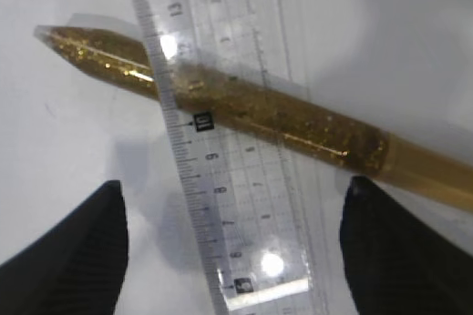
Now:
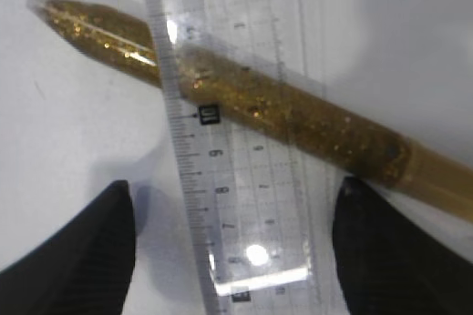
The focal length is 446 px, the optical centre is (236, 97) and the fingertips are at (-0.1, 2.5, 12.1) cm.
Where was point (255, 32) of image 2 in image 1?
[239, 44]
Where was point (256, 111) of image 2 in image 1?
[246, 116]
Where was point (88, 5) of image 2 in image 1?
[89, 31]
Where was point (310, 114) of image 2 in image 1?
[295, 115]
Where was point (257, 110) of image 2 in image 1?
[246, 115]
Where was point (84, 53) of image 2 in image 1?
[87, 73]
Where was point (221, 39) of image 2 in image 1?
[209, 53]
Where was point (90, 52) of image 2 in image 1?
[93, 72]
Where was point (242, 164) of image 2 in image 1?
[236, 165]
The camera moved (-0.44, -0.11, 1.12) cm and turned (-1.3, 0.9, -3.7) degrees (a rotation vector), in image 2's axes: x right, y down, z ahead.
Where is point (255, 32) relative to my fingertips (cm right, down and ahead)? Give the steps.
In image 1: (239, 44)
Lens distortion: small
Without the rotation = (239, 44) rotated by (1.3, -0.9, 3.7) degrees = (236, 34)
Shift in x = 236 - 255 = -19 px
Pixels from centre = 236 - 236 = 0 px
Depth = (focal length * move right - pixels from centre * move ahead) / shift = (446 * (-0.44) - 0 * 1.12) / (-19) = (-196.24 - 0) / (-19) = -196.24 / (-19) = 10.3 cm
Right of the camera = (x - centre x) * depth / focal length = (255 - 236) * 10.3 / 446 = 0.4 cm
Down from the camera = (y - centre y) * depth / focal length = (32 - 97) * 10.3 / 446 = -1.5 cm
From the fingertips = (right, down, depth) - fingertips = (0.4, -1.5, 10.3) - (-0.1, 2.5, 12.1) = (0.5, -4.0, -1.8) cm
Between the fingers? no
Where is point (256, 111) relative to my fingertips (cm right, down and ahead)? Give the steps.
In image 1: (246, 116)
Lens distortion: small
Without the rotation = (246, 116) rotated by (1.3, -0.9, 3.7) degrees = (238, 106)
Shift in x = 238 - 256 = -18 px
Pixels from centre = 238 - 236 = 2 px
Depth = (focal length * move right - pixels from centre * move ahead) / shift = (446 * (-0.44) - 2 * 1.12) / (-18) = (-196.24 - 2.24) / (-18) = -198.48 / (-18) = 11.0 cm
Right of the camera = (x - centre x) * depth / focal length = (256 - 236) * 11.0 / 446 = 0.5 cm
Down from the camera = (y - centre y) * depth / focal length = (111 - 97) * 11.0 / 446 = 0.3 cm
From the fingertips = (right, down, depth) - fingertips = (0.5, 0.3, 11.0) - (-0.1, 2.5, 12.1) = (0.6, -2.2, -1.1) cm
Between the fingers? no
